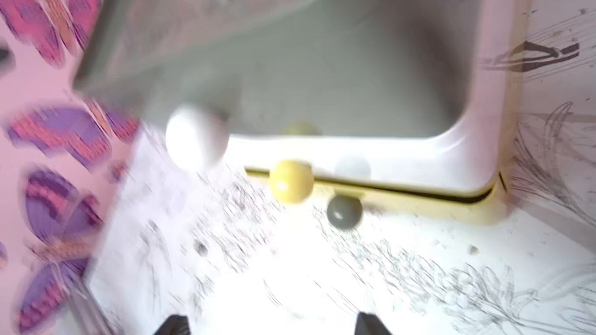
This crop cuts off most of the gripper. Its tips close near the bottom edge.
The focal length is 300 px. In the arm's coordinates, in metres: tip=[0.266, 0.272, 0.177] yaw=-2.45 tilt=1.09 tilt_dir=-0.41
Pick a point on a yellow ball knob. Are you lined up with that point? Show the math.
Yellow ball knob: at (292, 176)
Going straight down, the gripper lands at: (429, 326)
Error right in the image ≈ -0.031 m
Error up in the image ≈ 0.077 m
Image right, in the arm's axes = (cos(yaw), sin(yaw)) = (cos(-2.45), sin(-2.45)) = (-0.770, -0.638)
Image up, in the arm's axes = (-sin(yaw), cos(yaw)) = (0.638, -0.770)
Move = error right × image right + error up × image up = -0.031 × (-0.770, -0.638) + 0.077 × (0.638, -0.770) = (0.073, -0.040) m
Target = tip + move = (0.266, 0.272) + (0.073, -0.040) = (0.339, 0.232) m
Distance to move = √(0.073² + (-0.040)²) = 0.083 m
Lined up (within 0.02 m)? 0.083 ≥ 0.02, so no
